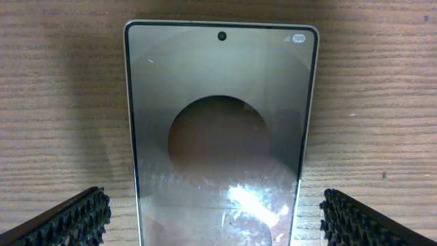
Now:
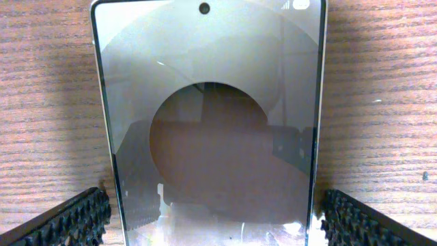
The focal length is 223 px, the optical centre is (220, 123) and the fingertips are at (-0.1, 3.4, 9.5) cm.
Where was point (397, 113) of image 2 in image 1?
[366, 125]
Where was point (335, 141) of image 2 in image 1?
[317, 146]
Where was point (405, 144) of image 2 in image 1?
[371, 150]
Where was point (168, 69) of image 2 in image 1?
[189, 82]
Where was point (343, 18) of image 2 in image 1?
[329, 48]
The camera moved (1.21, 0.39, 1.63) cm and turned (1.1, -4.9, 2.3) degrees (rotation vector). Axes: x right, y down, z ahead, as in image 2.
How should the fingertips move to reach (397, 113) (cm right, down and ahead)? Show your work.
In image 1: (366, 125)
Lens distortion: small
Without the rotation = (366, 125) rotated by (-1.1, 4.9, -2.3) degrees = (395, 123)
Parallax in y = 123 - 113 = 10 px
Pixels from centre = 123 - 123 = 0 px
Depth = (focal length * move down - pixels from centre * move ahead) / parallax = (223 * 0.39 - 0 * 1.63) / 10 = (86.97 - 0) / 10 = 86.97 / 10 = 8.7 cm
Right of the camera = (x - centre x) * depth / focal length = (397 - 220) * 8.7 / 223 = 6.9 cm
Down from the camera = (y - centre y) * depth / focal length = (113 - 123) * 8.7 / 223 = -0.4 cm
Offset = (right, down, depth) - fingertips = (6.9, -0.4, 8.7) - (-0.1, 3.4, 9.5) = (7.0, -3.8, -0.8) cm
Would the fingertips close on that exact spot? no
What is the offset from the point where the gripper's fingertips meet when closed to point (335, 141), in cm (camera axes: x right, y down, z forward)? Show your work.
In image 1: (317, 146)
Lens distortion: small
Without the rotation = (317, 146) rotated by (-1.1, 4.9, -2.3) degrees = (342, 147)
Parallax in x = 342 - 335 = 7 px, too small to triangulate
Estimated depth ≈ 9.0 cm
Right of the camera = (x - centre x) * depth / focal length = (335 - 220) * 9.0 / 223 = 4.6 cm
Down from the camera = (y - centre y) * depth / focal length = (141 - 123) * 9.0 / 223 = 0.7 cm
Offset = (right, down, depth) - fingertips = (4.6, 0.7, 9.0) - (-0.1, 3.4, 9.5) = (4.7, -2.7, -0.5) cm
Would the fingertips close on that exact spot? no
